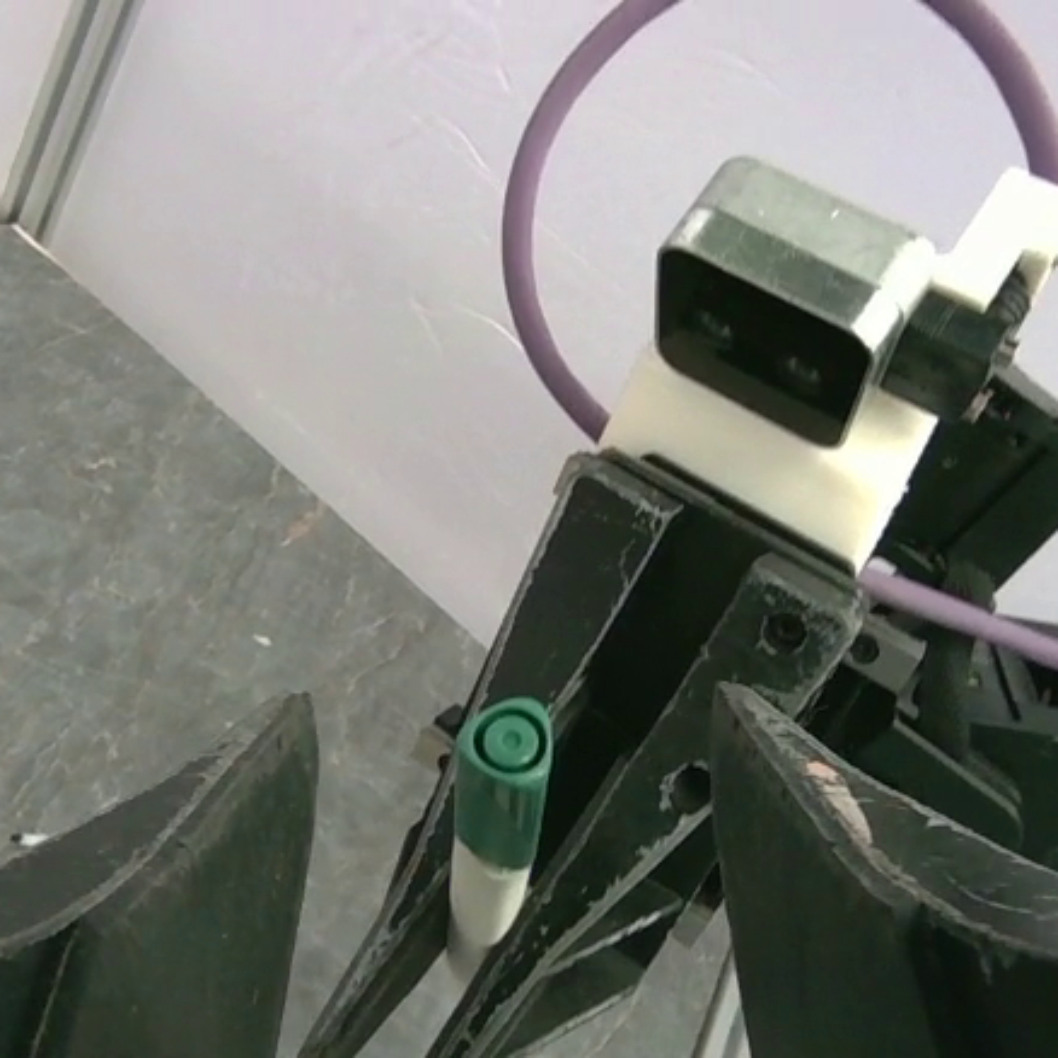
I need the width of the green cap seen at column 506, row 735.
around 1.2 cm

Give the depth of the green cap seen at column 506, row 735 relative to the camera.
around 13.2 cm

